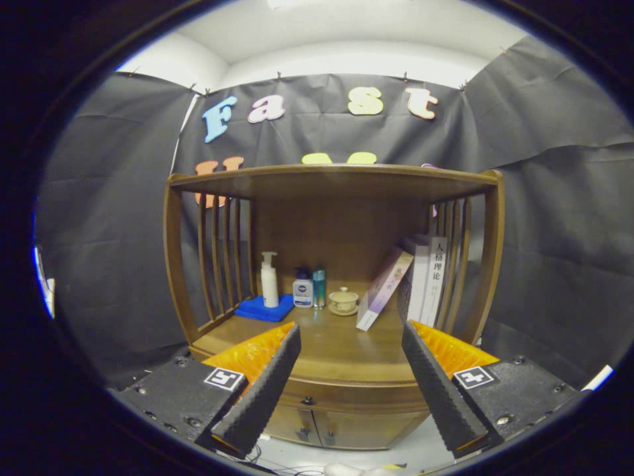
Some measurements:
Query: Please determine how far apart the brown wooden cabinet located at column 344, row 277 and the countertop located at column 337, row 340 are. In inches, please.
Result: About 9.2 inches, straight-line.
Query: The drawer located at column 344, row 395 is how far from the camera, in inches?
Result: I'd say 10.9 inches.
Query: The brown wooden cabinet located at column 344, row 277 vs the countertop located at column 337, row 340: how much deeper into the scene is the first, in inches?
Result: It's 7.5 inches deeper.
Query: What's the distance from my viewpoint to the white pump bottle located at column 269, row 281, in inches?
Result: Somewhere near 23.3 inches.
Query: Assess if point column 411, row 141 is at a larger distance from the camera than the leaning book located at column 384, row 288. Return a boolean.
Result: true
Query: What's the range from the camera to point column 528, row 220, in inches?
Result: It's roughly 19.6 inches from the lens.
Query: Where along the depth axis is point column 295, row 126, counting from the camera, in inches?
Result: The depth is 37.4 inches.
